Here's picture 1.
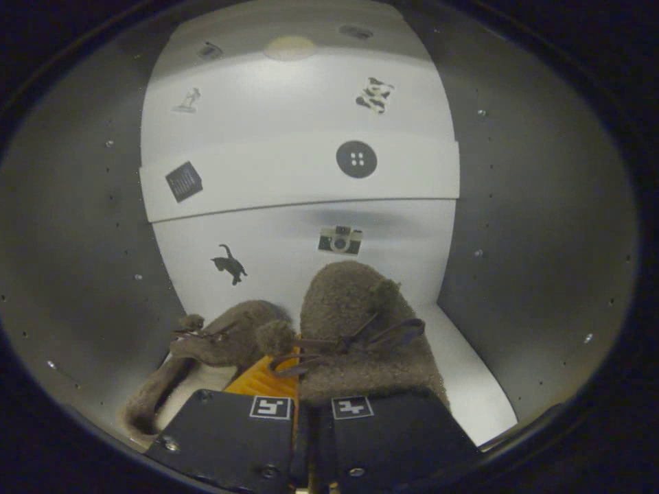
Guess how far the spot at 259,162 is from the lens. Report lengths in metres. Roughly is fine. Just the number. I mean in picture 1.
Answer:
0.19
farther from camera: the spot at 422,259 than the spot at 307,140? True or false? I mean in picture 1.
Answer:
True.
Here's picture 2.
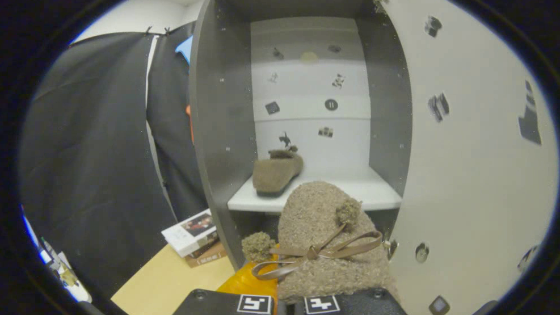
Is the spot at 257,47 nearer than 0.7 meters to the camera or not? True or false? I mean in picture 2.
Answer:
True.
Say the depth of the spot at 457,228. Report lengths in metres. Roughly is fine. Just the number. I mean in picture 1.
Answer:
0.23
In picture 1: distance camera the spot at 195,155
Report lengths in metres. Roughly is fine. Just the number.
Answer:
0.18
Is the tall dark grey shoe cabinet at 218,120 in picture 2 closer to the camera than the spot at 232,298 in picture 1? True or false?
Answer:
False.
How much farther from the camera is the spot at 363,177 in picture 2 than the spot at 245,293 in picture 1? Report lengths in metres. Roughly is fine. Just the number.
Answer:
0.20
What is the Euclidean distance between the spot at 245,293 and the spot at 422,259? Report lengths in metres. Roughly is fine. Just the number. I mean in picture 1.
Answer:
0.22
